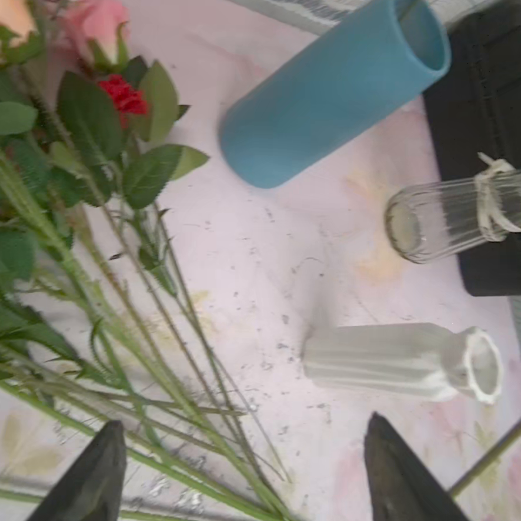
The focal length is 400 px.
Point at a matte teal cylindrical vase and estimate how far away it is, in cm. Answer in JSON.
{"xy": [377, 59], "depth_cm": 27.8}
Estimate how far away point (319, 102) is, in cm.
32.1
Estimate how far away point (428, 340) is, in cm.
32.2
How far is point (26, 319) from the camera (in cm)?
24.7
